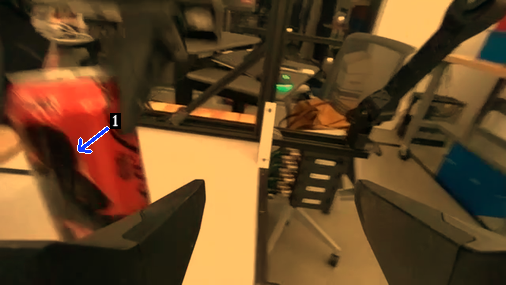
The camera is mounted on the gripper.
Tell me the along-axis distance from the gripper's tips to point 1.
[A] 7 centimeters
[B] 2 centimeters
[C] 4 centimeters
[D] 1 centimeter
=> [C] 4 centimeters
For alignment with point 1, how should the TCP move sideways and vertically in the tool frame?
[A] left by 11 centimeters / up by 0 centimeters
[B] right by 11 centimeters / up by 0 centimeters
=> [A] left by 11 centimeters / up by 0 centimeters
